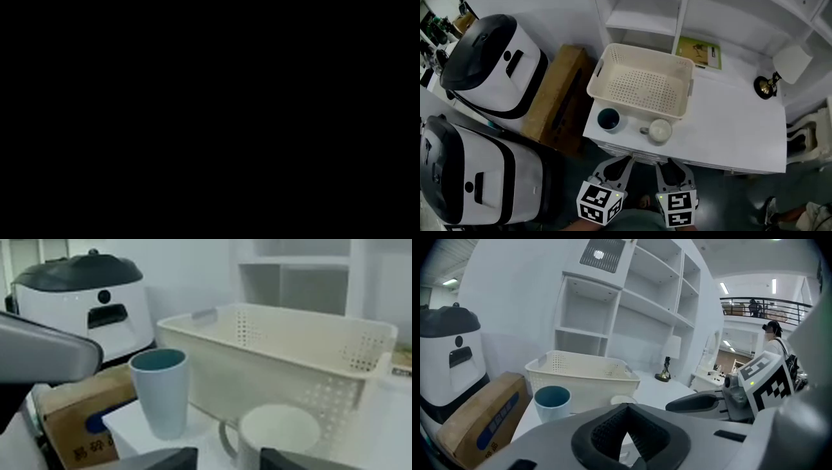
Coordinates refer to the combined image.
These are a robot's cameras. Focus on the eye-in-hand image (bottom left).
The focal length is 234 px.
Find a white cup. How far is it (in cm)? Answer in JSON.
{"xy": [277, 436], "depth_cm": 20.3}
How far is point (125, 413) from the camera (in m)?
0.382
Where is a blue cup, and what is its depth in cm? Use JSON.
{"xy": [159, 386], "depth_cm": 28.2}
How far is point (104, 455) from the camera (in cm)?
63.4
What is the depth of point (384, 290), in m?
0.562
